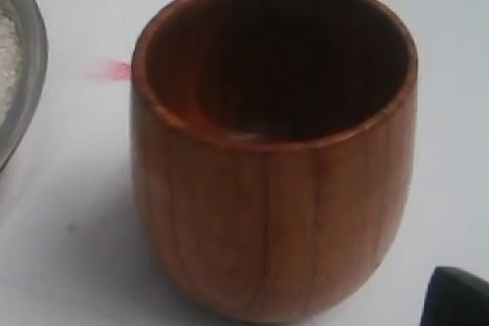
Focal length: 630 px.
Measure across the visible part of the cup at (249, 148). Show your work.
Real size ≈ 6.6 cm
Endpoints: (131, 148), (413, 148)
Size in pixels = 413 - 131 = 282 px
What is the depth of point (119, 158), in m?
0.235
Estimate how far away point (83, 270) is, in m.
0.203
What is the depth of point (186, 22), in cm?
16.2
